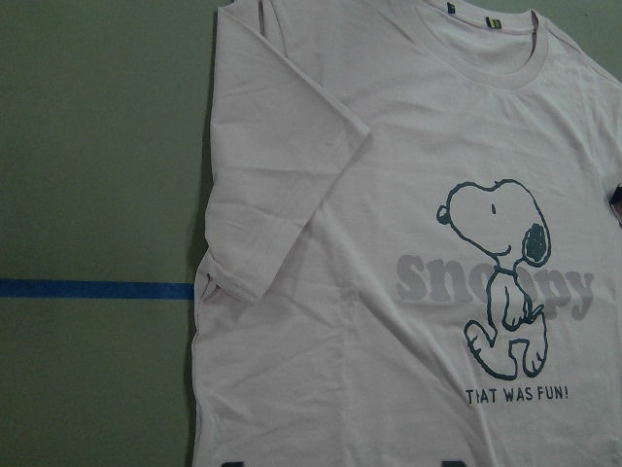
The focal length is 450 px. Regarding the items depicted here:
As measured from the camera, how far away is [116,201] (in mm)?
280

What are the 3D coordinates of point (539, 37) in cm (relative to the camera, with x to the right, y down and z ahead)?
(23.8, -20.7, 47.0)

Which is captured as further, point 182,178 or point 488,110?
point 488,110

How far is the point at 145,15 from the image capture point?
0.314 meters

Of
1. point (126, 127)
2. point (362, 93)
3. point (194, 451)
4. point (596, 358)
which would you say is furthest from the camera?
point (596, 358)

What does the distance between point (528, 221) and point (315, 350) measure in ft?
0.773

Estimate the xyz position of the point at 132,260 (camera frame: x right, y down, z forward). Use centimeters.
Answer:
(-10.9, 1.5, 27.7)

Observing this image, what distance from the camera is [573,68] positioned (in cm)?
48.3

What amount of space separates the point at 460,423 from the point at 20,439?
0.932ft

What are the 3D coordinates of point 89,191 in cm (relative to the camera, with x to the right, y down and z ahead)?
(-13.5, -2.7, 27.6)

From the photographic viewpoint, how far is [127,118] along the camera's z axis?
294mm

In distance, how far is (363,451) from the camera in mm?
305

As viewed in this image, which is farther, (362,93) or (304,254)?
(362,93)

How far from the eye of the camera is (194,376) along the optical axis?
10.85 inches

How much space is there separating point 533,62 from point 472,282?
0.251 metres

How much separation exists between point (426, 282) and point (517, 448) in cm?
14.7

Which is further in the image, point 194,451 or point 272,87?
point 272,87

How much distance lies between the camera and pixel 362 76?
1.222ft

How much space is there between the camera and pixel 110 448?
9.90 inches

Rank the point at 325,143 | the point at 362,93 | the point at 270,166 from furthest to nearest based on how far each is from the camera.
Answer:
the point at 362,93 > the point at 325,143 > the point at 270,166

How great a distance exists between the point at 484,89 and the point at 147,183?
0.316m

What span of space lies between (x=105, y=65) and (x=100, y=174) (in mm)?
75

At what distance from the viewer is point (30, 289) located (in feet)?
0.832
